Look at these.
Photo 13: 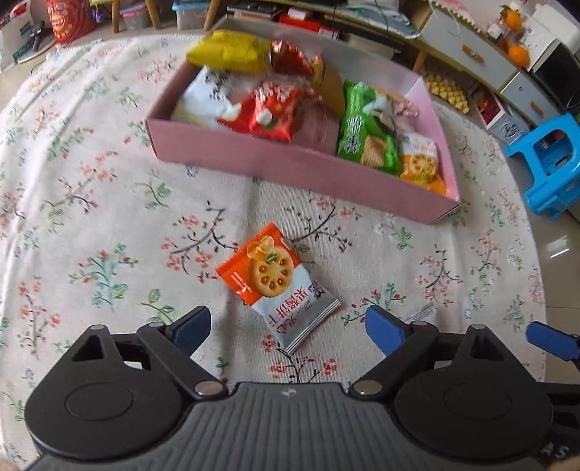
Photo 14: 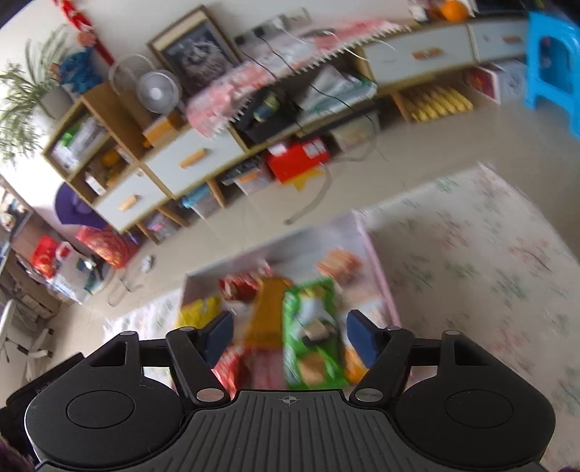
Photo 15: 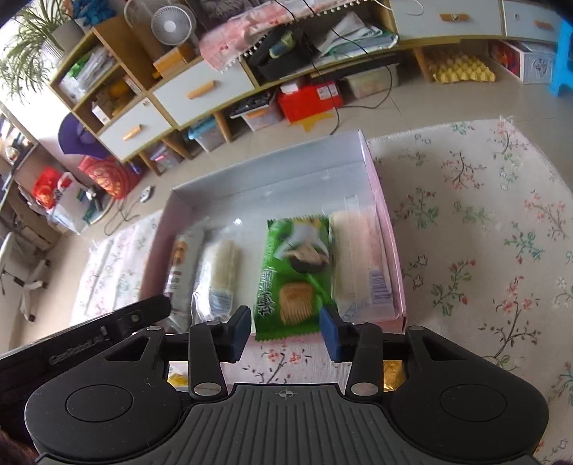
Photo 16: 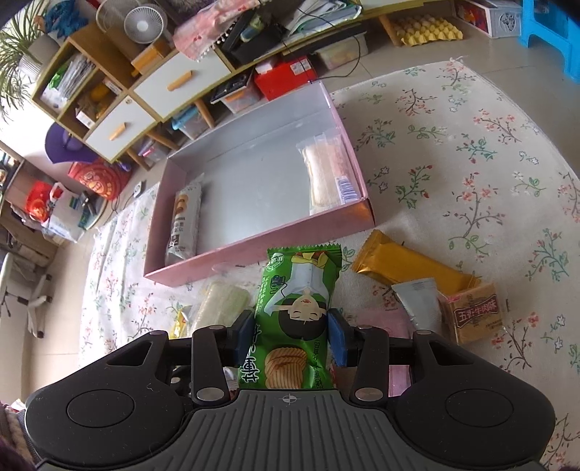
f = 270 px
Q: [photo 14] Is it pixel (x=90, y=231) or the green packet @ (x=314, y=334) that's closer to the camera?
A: Closer: the green packet @ (x=314, y=334)
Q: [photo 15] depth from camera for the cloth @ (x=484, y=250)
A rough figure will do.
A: Roughly 177 millimeters.
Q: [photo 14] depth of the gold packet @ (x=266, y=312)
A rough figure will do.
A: Maybe 268 millimeters.
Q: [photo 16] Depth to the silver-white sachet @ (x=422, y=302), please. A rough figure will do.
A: Its depth is about 160 millimeters.
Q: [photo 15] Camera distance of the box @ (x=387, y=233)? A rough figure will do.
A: Estimated at 187 millimeters.
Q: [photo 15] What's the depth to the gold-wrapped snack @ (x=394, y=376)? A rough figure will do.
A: Its depth is about 144 millimeters.
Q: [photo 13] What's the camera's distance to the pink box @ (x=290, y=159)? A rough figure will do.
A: Roughly 173 millimeters from the viewpoint.
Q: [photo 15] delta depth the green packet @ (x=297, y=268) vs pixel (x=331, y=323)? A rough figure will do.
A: 88 millimeters more distance.
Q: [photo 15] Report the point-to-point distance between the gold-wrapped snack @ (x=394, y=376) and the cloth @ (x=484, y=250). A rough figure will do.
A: Just about 127 millimeters.
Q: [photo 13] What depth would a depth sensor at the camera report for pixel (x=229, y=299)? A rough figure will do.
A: 163 millimeters, roughly.
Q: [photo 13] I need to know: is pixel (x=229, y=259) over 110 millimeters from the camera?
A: yes
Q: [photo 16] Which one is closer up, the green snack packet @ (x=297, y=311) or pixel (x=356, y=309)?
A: The closer one is the green snack packet @ (x=297, y=311).
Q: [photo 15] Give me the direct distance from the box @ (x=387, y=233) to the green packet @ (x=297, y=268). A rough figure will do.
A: Around 71 millimeters.
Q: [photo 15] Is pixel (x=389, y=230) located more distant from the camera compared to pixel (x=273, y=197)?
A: no
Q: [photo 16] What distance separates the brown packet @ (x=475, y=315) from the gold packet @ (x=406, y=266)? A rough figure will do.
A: It comes to 65 millimeters.
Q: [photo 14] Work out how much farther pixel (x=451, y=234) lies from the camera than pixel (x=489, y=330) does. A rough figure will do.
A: Around 76 millimeters, I think.
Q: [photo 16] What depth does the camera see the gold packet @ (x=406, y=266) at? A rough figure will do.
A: Approximately 189 millimeters.
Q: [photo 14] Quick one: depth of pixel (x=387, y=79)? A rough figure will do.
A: 751 millimeters from the camera.
